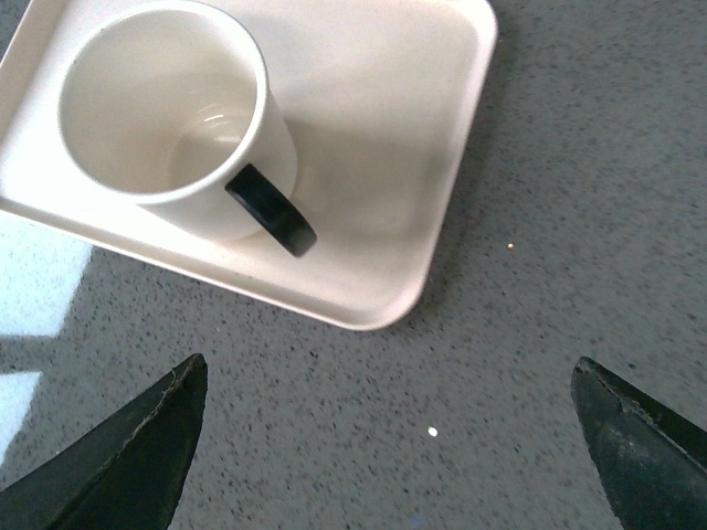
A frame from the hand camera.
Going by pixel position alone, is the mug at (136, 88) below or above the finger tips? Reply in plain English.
In the photo, the mug at (136, 88) is above the finger tips.
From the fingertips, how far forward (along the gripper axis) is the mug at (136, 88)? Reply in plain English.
I'd say 0.148 m.
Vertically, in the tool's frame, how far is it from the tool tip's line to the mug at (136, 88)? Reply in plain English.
I'd say 0.040 m up.
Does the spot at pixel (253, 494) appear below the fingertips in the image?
Yes.
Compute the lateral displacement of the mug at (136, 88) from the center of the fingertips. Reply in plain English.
Approximately 0.112 m left.
